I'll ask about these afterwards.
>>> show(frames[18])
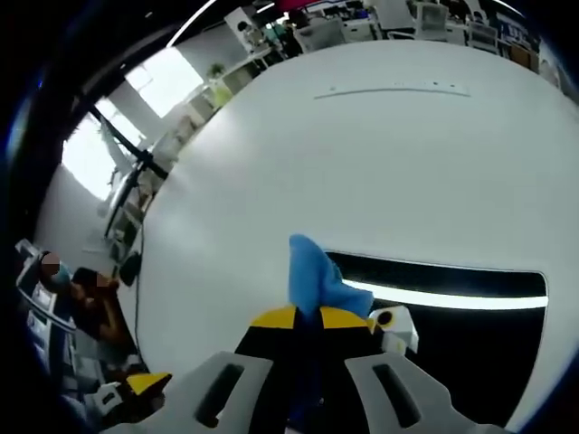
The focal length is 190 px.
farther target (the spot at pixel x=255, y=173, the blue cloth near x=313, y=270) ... the spot at pixel x=255, y=173
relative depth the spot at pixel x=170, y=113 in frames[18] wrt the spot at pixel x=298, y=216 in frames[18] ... 3011 millimeters
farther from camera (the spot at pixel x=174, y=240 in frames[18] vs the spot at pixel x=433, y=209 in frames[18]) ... the spot at pixel x=174, y=240 in frames[18]
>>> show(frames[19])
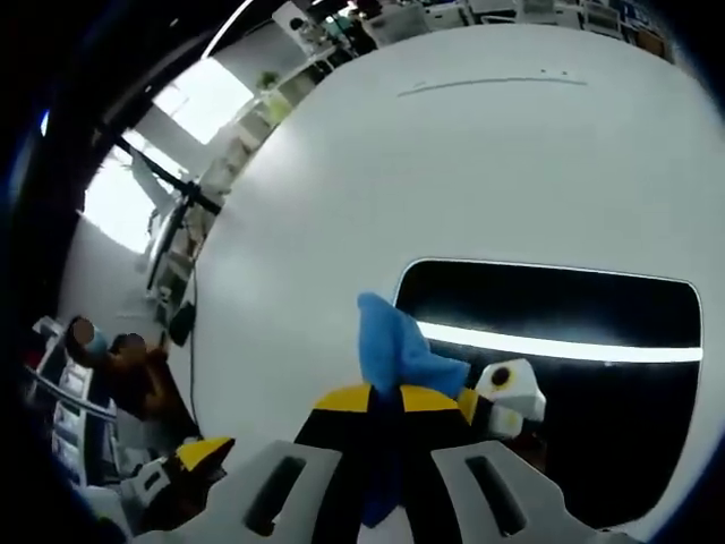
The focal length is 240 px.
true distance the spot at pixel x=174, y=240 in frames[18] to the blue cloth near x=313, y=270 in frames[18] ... 279 millimeters
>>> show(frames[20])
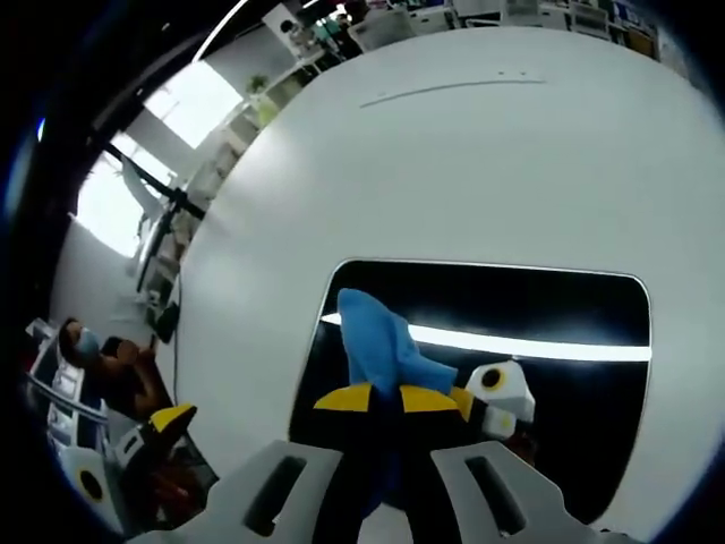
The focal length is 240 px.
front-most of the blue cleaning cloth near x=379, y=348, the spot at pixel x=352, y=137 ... the blue cleaning cloth near x=379, y=348
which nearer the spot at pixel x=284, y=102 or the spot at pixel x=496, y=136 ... the spot at pixel x=496, y=136
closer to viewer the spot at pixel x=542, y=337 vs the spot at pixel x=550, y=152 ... the spot at pixel x=542, y=337
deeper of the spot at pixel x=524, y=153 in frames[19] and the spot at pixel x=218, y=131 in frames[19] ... the spot at pixel x=218, y=131 in frames[19]
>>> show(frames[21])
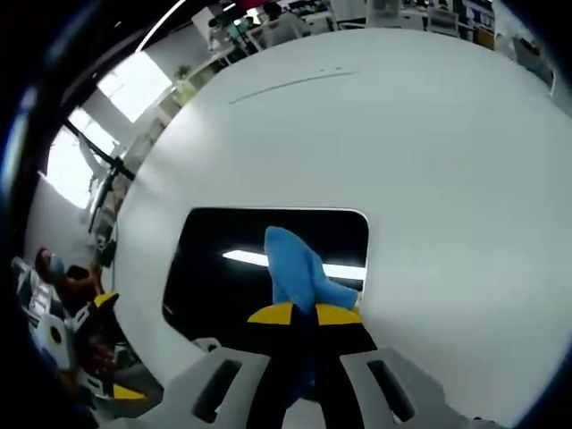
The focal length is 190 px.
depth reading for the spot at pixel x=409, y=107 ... 182 millimeters
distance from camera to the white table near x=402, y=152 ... 161 millimeters
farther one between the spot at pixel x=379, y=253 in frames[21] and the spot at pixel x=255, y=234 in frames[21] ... the spot at pixel x=255, y=234 in frames[21]
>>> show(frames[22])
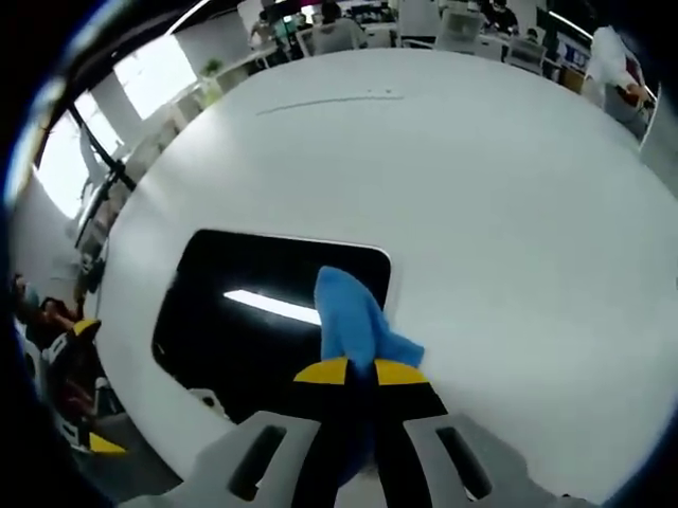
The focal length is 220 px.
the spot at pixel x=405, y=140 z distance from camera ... 230 millimeters
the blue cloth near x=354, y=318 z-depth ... 117 millimeters
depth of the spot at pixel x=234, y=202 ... 233 millimeters
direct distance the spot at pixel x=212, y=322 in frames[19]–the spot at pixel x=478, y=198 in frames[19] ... 375 millimeters
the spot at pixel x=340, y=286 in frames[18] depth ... 117 millimeters
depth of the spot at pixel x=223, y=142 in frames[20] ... 3360 millimeters
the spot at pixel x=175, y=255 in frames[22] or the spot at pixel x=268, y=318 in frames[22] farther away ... the spot at pixel x=175, y=255 in frames[22]
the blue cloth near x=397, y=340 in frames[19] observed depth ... 120 millimeters
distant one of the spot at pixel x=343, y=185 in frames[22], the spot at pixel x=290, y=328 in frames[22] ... the spot at pixel x=343, y=185 in frames[22]
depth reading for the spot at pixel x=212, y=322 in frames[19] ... 298 millimeters
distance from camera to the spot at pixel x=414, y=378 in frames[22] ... 85 millimeters
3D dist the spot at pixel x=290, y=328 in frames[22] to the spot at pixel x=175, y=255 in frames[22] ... 200 millimeters
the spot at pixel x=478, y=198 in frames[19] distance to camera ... 163 millimeters
